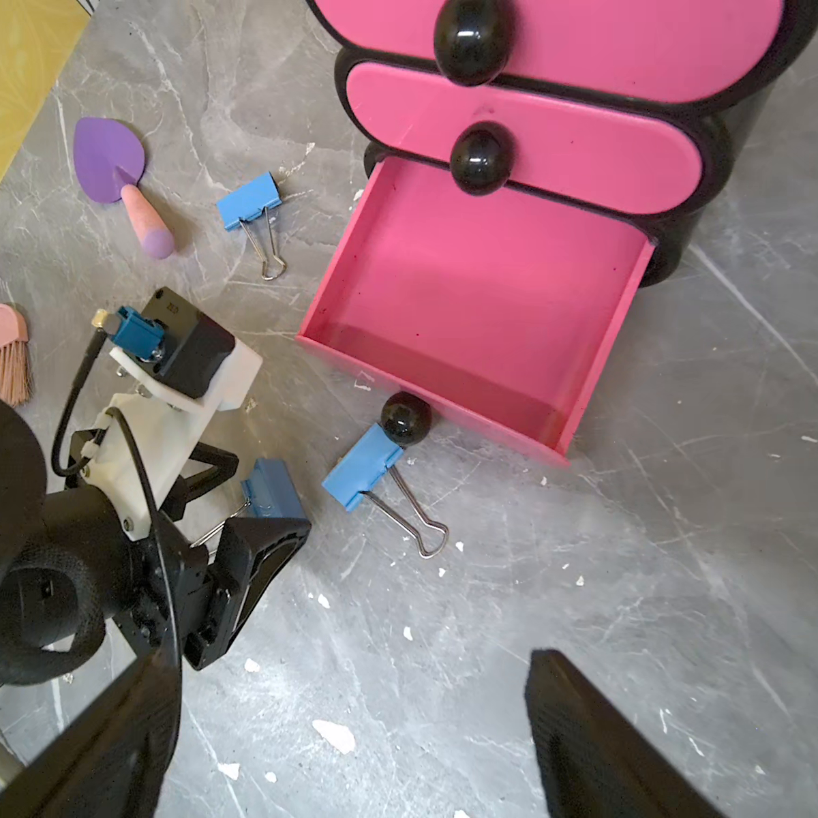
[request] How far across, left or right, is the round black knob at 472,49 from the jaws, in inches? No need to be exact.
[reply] Should be 2 in to the right.
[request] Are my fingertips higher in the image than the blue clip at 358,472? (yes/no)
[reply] No.
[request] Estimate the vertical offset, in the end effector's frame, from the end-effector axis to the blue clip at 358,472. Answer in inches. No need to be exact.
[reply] Go 3 in down.
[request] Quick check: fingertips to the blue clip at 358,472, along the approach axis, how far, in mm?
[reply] That'd be 182 mm.
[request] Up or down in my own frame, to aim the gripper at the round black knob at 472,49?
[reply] It's up in the gripper's frame.
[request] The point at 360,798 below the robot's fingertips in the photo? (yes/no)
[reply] Yes.
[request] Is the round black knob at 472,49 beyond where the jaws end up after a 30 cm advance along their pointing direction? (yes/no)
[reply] No
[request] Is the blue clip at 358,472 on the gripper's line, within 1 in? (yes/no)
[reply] No
